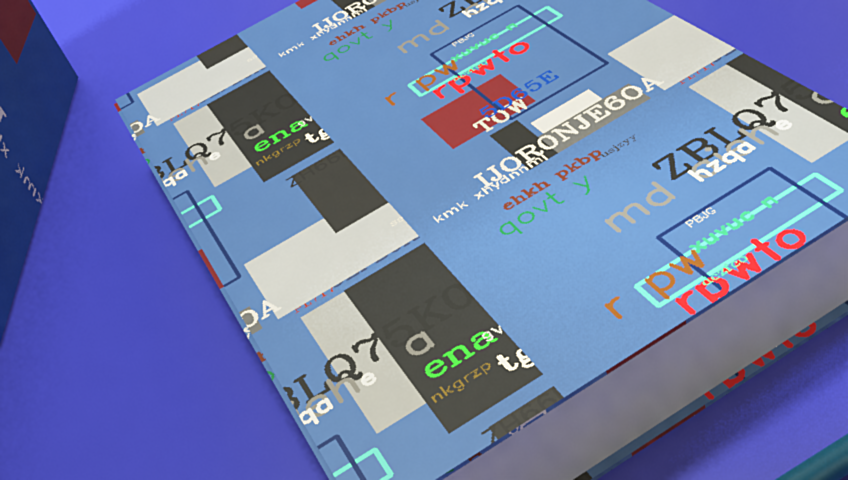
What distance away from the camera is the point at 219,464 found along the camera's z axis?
225mm

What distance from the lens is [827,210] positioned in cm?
19.2

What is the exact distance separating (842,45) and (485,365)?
13.2 centimetres

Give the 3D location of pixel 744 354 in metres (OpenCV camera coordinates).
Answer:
(0.058, 0.021, 0.199)

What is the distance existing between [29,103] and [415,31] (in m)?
0.127

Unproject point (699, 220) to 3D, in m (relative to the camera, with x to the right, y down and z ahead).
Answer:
(0.050, -0.004, 0.200)

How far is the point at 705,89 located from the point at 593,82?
25mm

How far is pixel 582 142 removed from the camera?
0.227 metres

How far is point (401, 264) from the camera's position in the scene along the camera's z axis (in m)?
0.216

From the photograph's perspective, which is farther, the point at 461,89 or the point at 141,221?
the point at 141,221

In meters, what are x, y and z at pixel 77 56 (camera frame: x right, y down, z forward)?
(-0.121, -0.064, 0.388)

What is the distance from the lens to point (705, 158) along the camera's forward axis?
0.212 metres

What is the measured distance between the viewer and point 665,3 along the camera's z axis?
0.298m

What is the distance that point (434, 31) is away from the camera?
0.911 ft

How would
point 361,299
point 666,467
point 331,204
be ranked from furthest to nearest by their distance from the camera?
point 331,204, point 361,299, point 666,467

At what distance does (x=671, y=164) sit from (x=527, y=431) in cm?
6.3

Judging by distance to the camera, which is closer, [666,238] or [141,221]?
[666,238]

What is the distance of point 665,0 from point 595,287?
13.2 centimetres

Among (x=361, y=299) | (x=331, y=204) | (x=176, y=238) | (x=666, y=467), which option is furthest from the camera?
(x=176, y=238)

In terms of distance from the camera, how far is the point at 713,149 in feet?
0.698

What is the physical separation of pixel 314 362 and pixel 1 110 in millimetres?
159

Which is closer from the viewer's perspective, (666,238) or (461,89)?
(666,238)

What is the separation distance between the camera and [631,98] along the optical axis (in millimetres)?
232
